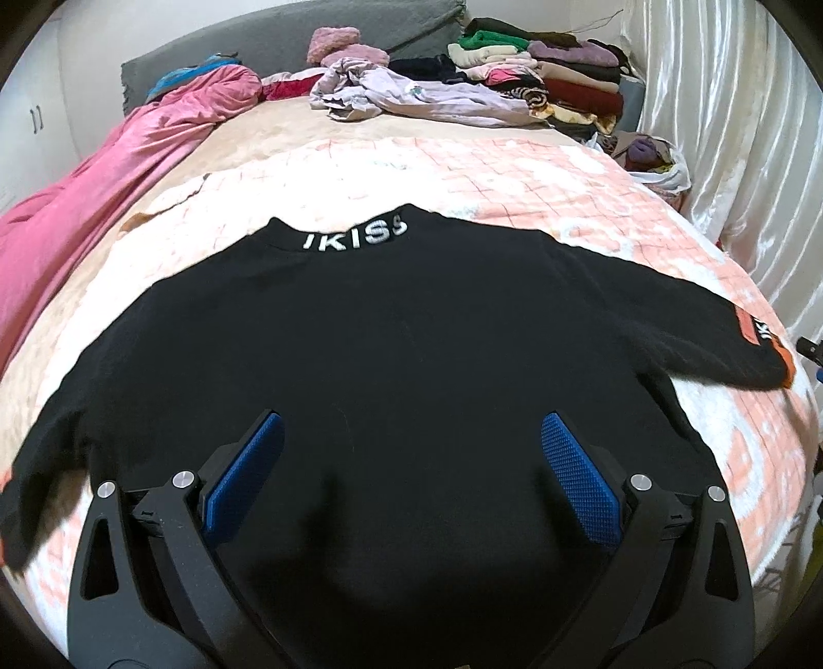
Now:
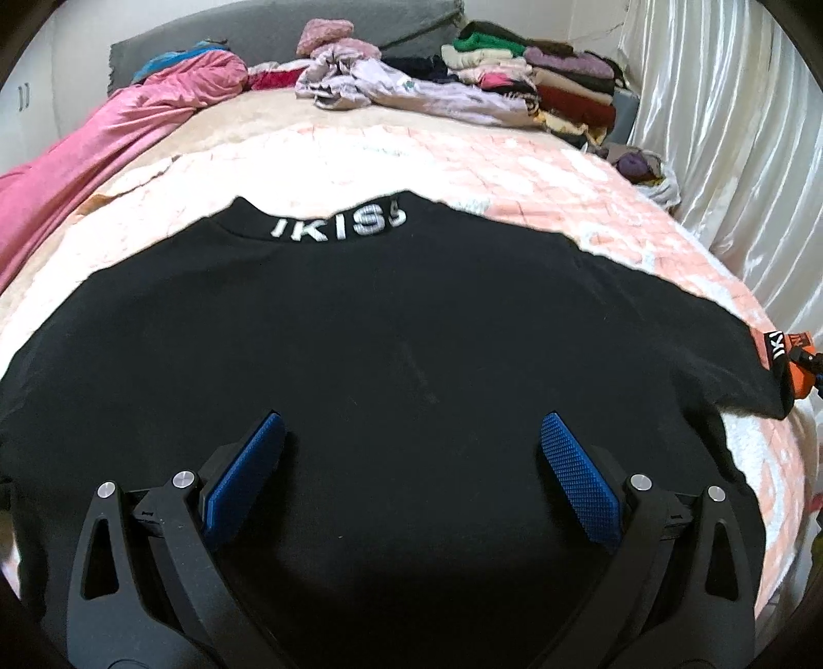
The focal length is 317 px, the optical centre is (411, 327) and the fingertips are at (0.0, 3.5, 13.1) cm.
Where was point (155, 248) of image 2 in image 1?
[208, 260]
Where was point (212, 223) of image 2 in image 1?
[254, 239]
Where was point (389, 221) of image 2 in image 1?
[393, 231]
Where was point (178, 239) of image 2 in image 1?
[227, 252]
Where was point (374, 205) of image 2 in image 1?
[380, 220]
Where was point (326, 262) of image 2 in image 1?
[346, 267]
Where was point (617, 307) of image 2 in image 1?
[582, 292]
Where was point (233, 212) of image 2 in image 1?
[270, 230]
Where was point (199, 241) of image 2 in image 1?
[245, 253]
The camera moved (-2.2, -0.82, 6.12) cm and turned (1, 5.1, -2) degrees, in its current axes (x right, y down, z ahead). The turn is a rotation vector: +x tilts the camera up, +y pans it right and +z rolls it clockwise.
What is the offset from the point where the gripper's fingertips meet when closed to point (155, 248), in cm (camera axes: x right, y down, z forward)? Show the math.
Same point in image 1: (208, 260)
Lens distortion: too large to triangulate
Depth ≈ 15.9 cm
Right of the camera ≈ -17.5 cm
Down from the camera ≈ -5.4 cm
Offset = (right, down, depth) - fingertips = (-17.5, -5.4, 15.9) - (0.0, 3.5, 13.1) = (-17.5, -8.9, 2.8) cm
Is that point where the fingertips would close? no
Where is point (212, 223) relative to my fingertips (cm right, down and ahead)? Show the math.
Same point in image 1: (254, 239)
Lens distortion: too large to triangulate
Depth ≈ 17.7 cm
Right of the camera ≈ -13.6 cm
Down from the camera ≈ -7.1 cm
Offset = (right, down, depth) - fingertips = (-13.6, -7.1, 17.7) - (0.0, 3.5, 13.1) = (-13.6, -10.6, 4.6) cm
Is that point where the fingertips would close? no
